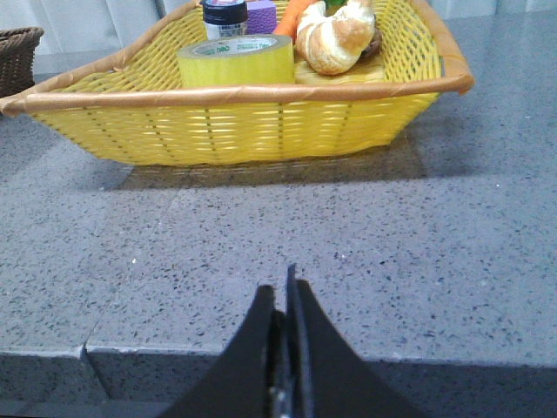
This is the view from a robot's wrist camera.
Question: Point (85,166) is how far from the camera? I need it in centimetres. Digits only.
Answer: 35.5

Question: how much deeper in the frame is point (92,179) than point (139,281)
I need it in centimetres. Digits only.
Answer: 10.7

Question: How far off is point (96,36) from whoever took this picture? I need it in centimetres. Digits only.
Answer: 76.5

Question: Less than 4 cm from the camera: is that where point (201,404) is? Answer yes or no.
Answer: No

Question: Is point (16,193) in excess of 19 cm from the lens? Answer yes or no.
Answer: Yes

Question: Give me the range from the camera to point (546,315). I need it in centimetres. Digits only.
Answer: 18.2

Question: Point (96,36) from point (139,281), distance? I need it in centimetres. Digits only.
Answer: 67.8

